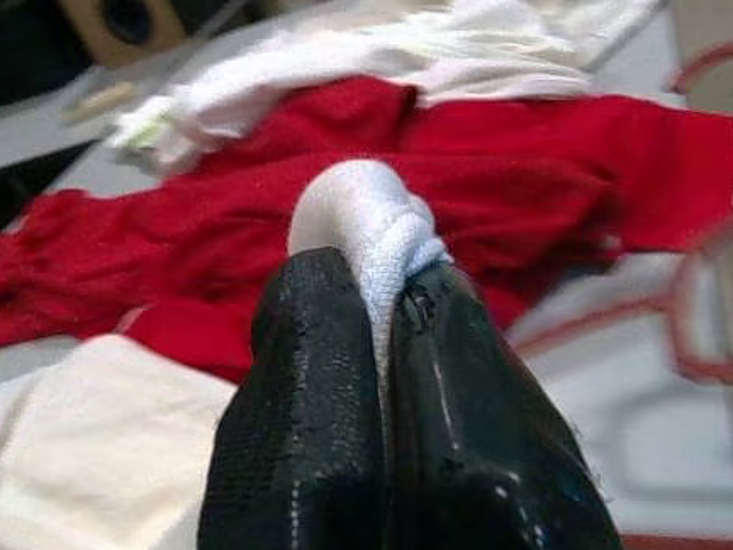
Estimate the distance from the camera to pixel (360,430). (in cm)
Answer:
approx. 6.3 cm
How far is pixel (168,303) from where the picture was taken? (in cm)
Answer:
approx. 44.3 cm
Find the depth of pixel (280,112). (in cm)
Answer:
approx. 53.9 cm
Is pixel (139,435) in front of pixel (499,117), as seen from the camera?
Answer:
yes
Along the viewing direction, how far away is pixel (520,146)? (in cm)
Answer:
approx. 41.2 cm
I need the actual distance from pixel (280,112) to pixel (168,303), not the on-screen one. (in cm)
Answer:
approx. 18.7 cm
Can you tell how far pixel (521,214) is from the camera? (in cm)
Answer:
approx. 35.7 cm
